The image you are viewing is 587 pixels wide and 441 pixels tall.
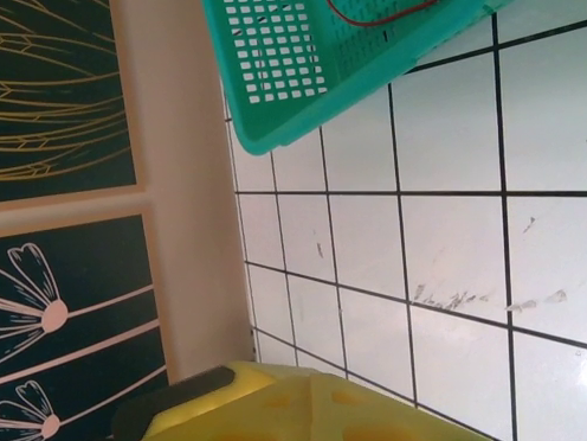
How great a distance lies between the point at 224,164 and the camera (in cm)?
67.4

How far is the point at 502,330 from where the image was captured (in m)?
0.349

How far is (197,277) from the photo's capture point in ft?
2.383

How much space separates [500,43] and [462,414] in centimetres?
29.6

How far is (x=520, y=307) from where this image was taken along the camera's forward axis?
334 mm

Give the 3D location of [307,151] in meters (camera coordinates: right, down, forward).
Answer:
(0.015, -0.075, 0.509)

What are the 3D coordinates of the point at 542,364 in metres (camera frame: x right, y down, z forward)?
(0.177, 0.102, 0.327)

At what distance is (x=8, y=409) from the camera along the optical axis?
0.593 meters

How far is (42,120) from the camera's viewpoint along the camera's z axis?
598 millimetres

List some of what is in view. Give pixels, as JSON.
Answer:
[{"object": "red wire", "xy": [395, 16]}]

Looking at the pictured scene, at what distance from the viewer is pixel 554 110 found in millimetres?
291

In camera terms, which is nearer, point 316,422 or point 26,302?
point 316,422

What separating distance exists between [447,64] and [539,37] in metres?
0.069

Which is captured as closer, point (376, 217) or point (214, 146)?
point (376, 217)

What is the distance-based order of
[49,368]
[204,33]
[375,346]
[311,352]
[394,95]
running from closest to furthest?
[394,95], [375,346], [311,352], [49,368], [204,33]

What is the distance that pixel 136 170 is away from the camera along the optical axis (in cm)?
66.7

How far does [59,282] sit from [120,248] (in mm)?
89

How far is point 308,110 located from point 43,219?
0.442 meters
